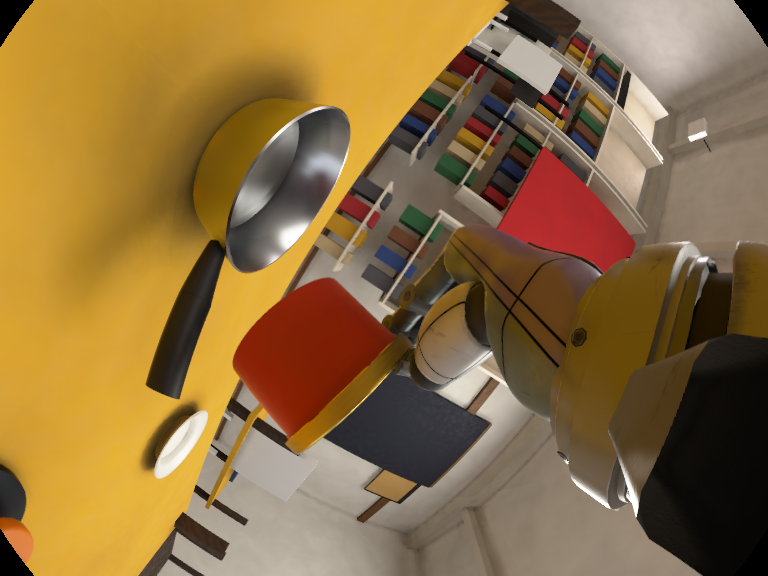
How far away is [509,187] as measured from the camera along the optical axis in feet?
7.258

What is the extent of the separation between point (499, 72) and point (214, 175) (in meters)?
2.384

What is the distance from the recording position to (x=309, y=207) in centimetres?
25.8

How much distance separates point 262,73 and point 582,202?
8.866ft

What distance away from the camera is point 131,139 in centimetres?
7.8

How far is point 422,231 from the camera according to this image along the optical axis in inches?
89.23

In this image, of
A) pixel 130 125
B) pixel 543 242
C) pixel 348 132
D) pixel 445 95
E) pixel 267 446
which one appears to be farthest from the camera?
pixel 445 95

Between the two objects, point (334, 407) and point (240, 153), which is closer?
point (334, 407)

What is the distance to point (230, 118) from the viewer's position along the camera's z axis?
0.131 metres

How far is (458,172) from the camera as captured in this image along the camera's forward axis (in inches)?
86.83

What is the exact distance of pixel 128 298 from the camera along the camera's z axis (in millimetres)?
132

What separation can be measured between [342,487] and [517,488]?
2346 mm

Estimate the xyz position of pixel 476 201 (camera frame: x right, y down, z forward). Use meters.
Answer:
(0.817, -0.764, 2.236)

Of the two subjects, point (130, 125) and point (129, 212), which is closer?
point (130, 125)

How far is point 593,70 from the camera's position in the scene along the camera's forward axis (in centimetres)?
216.6

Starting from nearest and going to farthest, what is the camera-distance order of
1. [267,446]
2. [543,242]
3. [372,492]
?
[267,446]
[543,242]
[372,492]

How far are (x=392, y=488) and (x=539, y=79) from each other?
466.9cm

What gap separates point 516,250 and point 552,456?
363.6cm

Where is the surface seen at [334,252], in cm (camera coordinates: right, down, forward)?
(-42.3, -30.3, 229.6)

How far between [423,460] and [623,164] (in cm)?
470.0

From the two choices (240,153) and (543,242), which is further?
(543,242)

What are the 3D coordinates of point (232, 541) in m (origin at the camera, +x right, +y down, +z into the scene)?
(-1.688, 2.825, 1.753)

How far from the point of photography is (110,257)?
4.03 inches
